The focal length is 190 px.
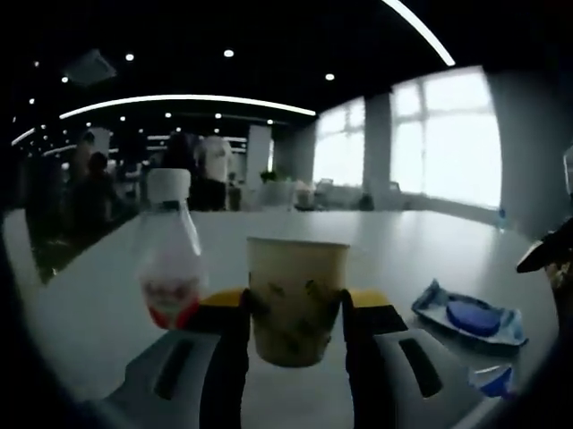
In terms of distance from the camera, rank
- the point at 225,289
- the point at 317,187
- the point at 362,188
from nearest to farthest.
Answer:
the point at 225,289, the point at 362,188, the point at 317,187

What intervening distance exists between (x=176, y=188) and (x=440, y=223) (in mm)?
1322

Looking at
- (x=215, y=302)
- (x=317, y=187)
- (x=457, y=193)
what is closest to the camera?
(x=215, y=302)

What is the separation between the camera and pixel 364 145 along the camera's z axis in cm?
297.9

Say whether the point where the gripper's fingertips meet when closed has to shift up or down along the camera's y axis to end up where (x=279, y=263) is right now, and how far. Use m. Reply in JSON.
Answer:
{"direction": "up", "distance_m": 0.023}

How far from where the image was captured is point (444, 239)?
0.59 metres

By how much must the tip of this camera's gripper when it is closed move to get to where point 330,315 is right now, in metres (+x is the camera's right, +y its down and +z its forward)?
(0.024, 0.011, -0.027)

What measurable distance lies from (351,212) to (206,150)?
2001mm

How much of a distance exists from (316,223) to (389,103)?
2.79 meters

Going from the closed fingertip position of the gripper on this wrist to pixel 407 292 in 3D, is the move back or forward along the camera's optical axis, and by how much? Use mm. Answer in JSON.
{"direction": "forward", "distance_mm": 141}

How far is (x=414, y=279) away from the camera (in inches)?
12.18

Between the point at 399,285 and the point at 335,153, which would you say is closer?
the point at 399,285

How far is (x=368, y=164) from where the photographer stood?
2.94 m

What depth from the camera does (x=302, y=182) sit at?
3461 mm

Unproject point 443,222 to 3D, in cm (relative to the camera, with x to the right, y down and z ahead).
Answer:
(105.2, 8.2, 103.3)

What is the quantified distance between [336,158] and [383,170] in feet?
4.21

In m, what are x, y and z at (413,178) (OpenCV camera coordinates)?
(1.599, -0.434, 2.172)

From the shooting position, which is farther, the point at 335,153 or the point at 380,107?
the point at 335,153

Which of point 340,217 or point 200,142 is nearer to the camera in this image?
point 340,217

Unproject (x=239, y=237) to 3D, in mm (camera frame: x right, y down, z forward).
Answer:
(-155, 76, 519)

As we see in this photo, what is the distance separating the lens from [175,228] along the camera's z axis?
103mm

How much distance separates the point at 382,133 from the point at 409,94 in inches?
32.09

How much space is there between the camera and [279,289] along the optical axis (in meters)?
0.09

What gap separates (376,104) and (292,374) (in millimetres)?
3465

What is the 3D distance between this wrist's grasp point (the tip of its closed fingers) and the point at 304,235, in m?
0.47

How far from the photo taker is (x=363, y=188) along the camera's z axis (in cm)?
253.0

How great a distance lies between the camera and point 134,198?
2.08 m
